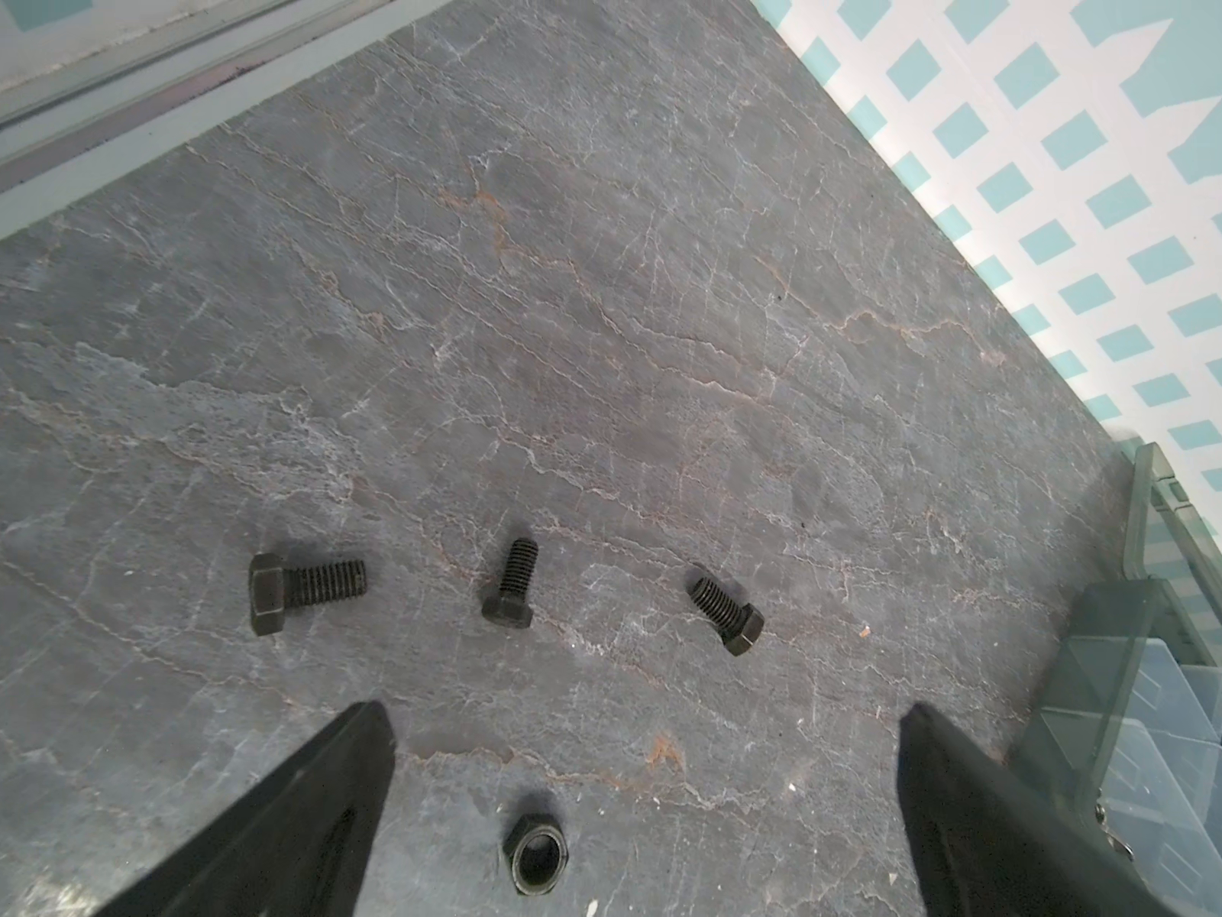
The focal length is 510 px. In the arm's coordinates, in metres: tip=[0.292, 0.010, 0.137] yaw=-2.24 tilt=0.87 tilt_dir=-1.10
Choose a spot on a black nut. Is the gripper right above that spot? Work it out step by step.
Black nut: at (534, 845)
Where the gripper would land: (489, 674)
Error right in the picture ≈ 0.020 m
Error up in the picture ≈ -0.056 m
Picture right, in the arm's axes = (cos(yaw), sin(yaw)) = (cos(-2.24), sin(-2.24)) = (-0.620, -0.784)
Picture up, in the arm's axes = (-sin(yaw), cos(yaw)) = (0.784, -0.620)
Move = error right × picture right + error up × picture up = 0.020 × (-0.620, -0.784) + (-0.056) × (0.784, -0.620) = (-0.056, 0.019) m
New position = tip + move = (0.292, 0.010) + (-0.056, 0.019) = (0.236, 0.029) m
Length of the move = √((-0.056)² + 0.019²) = 0.059 m
Lined up (within 0.02 m)? 0.059 ≥ 0.02, so no
